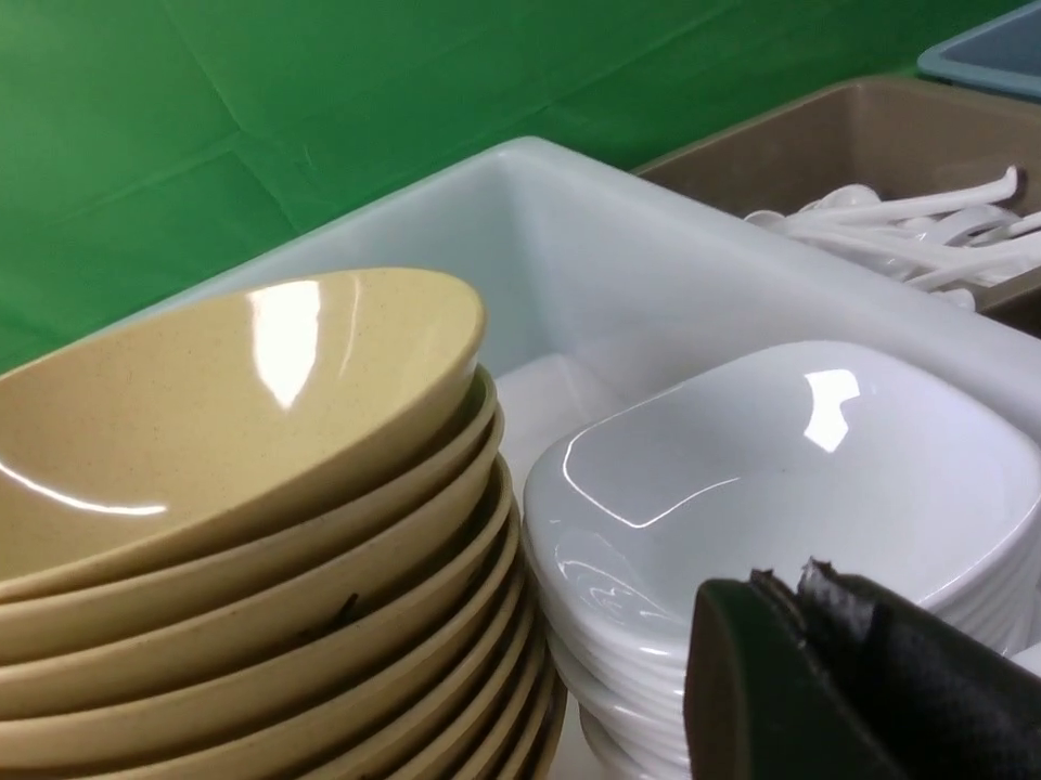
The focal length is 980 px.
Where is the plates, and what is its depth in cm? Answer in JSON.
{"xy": [795, 477], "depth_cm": 30.2}
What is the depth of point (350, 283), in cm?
37.9
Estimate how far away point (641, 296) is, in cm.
49.9
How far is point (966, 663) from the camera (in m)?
0.096
